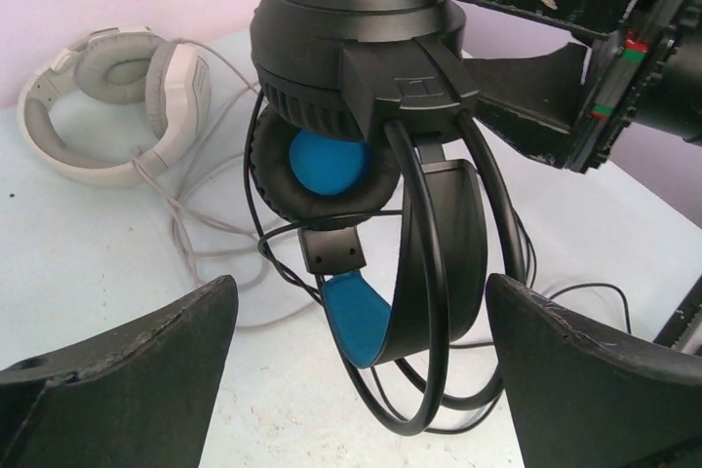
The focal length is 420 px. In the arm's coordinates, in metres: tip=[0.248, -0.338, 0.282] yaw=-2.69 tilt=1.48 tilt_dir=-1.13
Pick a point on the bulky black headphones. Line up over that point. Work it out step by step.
Bulky black headphones: pixel (370, 90)
Going straight down, the gripper lands at: (323, 423)
Offset right in the picture ≈ -0.002 m
Offset up in the picture ≈ 0.055 m
Picture right, in the arm's axes = (cos(yaw), sin(yaw)) = (cos(-2.69), sin(-2.69)) = (-0.900, -0.436)
Picture up, in the arm's axes = (-sin(yaw), cos(yaw)) = (0.436, -0.900)
Move = offset right · picture right + offset up · picture up = -0.002 · (-0.900, -0.436) + 0.055 · (0.436, -0.900) = (0.026, -0.049) m
Goal = tip + move = (0.248, -0.338) + (0.026, -0.049) = (0.274, -0.387) m
Length of the move = √(0.026² + (-0.049)²) = 0.055 m
Lined up already (within 0.02 m)? 0.055 ≥ 0.02, so no
